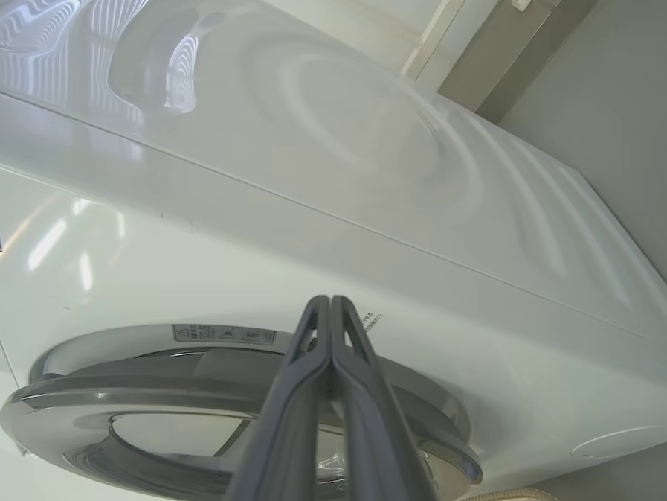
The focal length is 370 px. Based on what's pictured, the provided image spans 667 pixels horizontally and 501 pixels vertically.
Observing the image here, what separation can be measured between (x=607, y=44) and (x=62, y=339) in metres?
1.00

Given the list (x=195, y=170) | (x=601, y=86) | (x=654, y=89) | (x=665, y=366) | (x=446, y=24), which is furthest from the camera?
(x=446, y=24)

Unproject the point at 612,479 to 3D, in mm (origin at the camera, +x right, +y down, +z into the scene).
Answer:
(357, 293, 476)

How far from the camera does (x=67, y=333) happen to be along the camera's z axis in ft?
0.86

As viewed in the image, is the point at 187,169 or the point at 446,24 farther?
the point at 446,24

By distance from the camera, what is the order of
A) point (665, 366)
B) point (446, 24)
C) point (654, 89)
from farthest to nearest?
point (446, 24), point (654, 89), point (665, 366)

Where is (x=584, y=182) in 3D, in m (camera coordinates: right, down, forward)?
(0.441, -0.121, 0.660)

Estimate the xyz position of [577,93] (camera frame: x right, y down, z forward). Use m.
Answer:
(0.501, -0.323, 0.762)

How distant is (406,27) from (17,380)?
0.95m

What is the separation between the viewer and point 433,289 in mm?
261

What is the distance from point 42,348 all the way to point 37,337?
0.01 metres

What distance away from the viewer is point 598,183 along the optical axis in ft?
2.13

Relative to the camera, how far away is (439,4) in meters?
0.82

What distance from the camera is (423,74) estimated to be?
912mm

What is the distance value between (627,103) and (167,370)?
0.82 m

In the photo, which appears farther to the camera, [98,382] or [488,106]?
[488,106]

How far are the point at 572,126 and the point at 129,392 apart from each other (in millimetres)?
864

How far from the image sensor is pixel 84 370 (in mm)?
278

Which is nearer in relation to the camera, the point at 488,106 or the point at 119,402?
the point at 119,402

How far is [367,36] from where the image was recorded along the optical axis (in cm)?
86.4

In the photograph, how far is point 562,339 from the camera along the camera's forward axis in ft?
0.99

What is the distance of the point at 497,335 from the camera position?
0.898ft

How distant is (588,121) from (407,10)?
1.482ft
